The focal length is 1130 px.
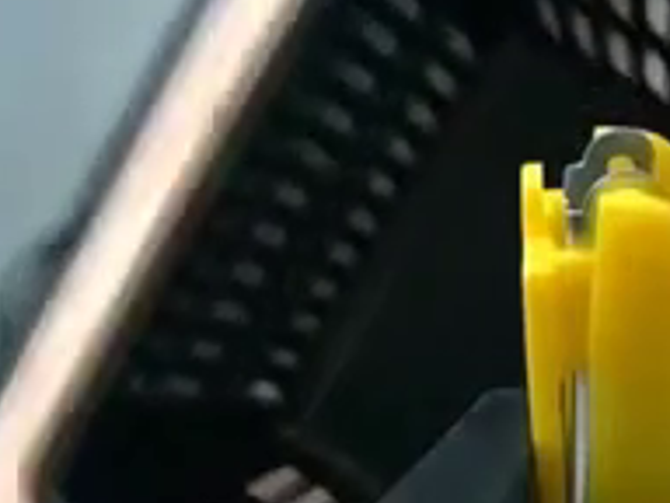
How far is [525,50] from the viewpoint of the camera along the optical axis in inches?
7.60

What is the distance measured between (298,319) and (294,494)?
0.03 meters

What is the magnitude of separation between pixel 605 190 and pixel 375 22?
85mm

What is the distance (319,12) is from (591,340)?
0.276ft

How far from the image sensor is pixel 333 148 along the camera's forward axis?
174mm

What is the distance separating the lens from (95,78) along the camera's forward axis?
2.957ft

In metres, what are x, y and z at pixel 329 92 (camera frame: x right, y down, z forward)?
(0.000, -0.023, 0.166)

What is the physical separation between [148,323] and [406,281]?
54mm

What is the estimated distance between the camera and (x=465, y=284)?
198mm

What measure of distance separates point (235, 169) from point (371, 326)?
0.05 m

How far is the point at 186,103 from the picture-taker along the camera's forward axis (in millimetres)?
218

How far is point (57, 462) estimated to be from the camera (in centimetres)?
16.3

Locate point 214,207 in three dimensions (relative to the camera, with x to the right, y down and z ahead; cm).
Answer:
(-1.6, -0.6, 16.0)

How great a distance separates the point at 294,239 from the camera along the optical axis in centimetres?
17.7

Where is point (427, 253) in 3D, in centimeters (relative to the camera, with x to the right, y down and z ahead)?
(1.7, 0.0, 20.0)

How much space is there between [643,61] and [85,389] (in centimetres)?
9.6

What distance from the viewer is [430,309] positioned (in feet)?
0.66

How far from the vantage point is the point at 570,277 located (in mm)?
85
